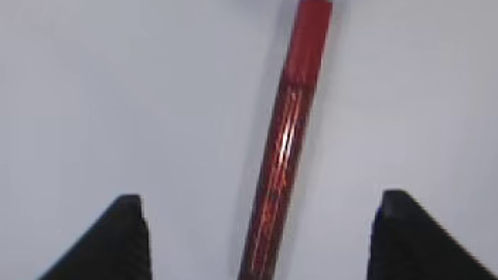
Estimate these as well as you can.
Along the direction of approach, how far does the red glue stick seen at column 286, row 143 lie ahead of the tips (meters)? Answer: roughly 0.125 m
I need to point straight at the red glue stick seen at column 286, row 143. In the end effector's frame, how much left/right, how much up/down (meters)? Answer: right by 0.013 m, then down by 0.061 m
